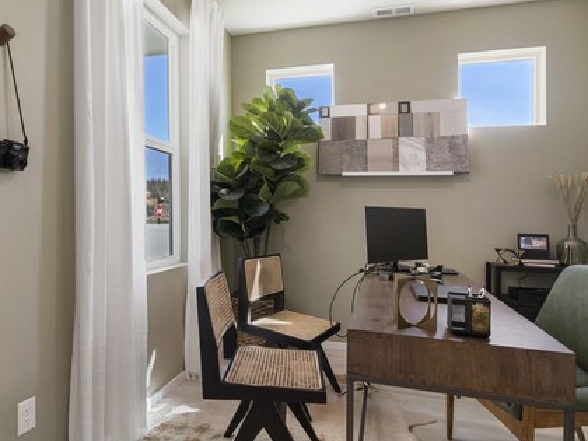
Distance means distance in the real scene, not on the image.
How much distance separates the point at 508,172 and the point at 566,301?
159cm

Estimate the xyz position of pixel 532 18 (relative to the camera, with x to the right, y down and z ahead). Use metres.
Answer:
(1.82, -1.55, 3.33)

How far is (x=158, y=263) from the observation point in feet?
8.77

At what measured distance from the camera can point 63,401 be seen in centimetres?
162

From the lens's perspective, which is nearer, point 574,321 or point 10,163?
point 10,163

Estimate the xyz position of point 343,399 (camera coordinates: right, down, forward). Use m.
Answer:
(0.31, 1.15, 2.58)

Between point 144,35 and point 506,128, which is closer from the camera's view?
point 144,35

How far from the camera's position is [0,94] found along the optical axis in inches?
53.5

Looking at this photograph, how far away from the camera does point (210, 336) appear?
1.61 m

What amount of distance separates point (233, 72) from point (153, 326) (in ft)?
8.12

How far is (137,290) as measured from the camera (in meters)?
1.99

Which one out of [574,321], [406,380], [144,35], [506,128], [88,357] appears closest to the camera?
[406,380]

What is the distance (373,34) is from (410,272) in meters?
2.12

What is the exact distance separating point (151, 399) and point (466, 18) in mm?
3666

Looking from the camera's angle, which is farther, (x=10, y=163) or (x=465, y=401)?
(x=465, y=401)

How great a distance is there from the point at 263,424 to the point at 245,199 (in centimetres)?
175

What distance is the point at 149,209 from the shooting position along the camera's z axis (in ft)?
8.41

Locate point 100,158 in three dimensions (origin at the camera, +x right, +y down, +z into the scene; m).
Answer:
(-0.87, -0.27, 1.74)

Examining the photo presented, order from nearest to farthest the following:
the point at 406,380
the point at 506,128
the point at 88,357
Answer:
the point at 406,380 → the point at 88,357 → the point at 506,128

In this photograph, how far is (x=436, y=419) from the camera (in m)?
2.38

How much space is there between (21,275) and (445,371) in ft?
4.96

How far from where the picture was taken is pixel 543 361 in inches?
46.7

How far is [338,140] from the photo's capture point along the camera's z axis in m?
3.50
